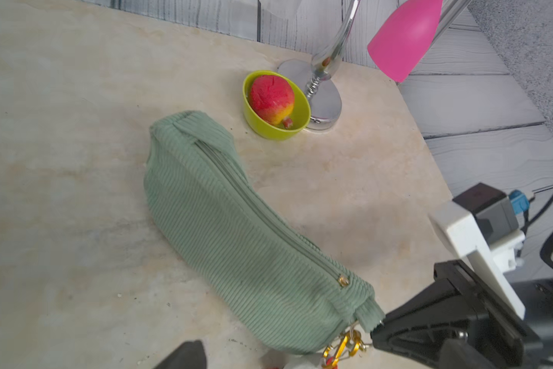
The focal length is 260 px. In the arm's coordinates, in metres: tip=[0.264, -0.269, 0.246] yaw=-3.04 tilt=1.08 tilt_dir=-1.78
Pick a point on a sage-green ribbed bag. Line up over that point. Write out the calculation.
Sage-green ribbed bag: pixel (272, 275)
Where the gripper would land: (206, 357)
Offset right in the picture ≈ 0.032 m
Offset up in the picture ≈ 0.062 m
Picture right, in the arm's axes = (cos(yaw), sin(yaw)) = (cos(-3.04), sin(-3.04)) = (-0.995, -0.101)
Picture up, in the arm's axes = (-sin(yaw), cos(yaw)) = (0.101, -0.995)
Move = offset right * picture right + offset up * picture up = 0.032 * (-0.995, -0.101) + 0.062 * (0.101, -0.995) = (-0.026, -0.065) m
Target = tip + move = (0.264, -0.269) + (-0.026, -0.065) = (0.238, -0.334) m
Distance to move = sqrt((-0.026)^2 + (-0.065)^2) = 0.070 m
Lined up before moving (within 0.02 m)? 0.070 >= 0.02, so no
